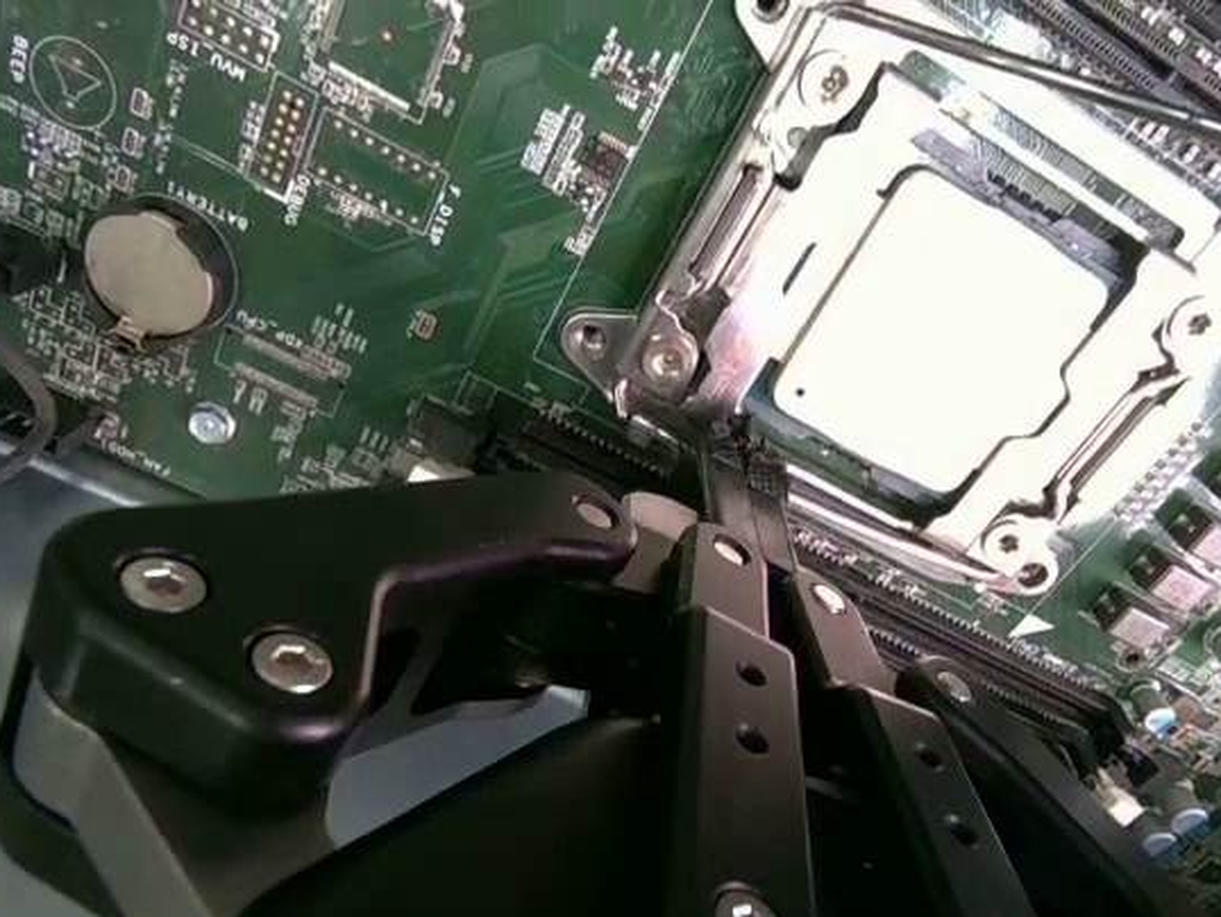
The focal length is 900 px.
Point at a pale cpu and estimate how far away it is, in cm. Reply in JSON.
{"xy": [942, 309], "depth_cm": 13.8}
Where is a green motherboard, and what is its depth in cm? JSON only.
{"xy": [386, 253], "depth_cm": 14.4}
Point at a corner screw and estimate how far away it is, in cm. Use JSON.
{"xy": [666, 357], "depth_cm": 14.5}
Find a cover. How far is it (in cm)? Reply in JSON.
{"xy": [1206, 296], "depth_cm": 13.8}
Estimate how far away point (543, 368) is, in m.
0.153
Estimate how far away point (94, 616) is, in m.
0.066
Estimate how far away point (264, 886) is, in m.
0.064
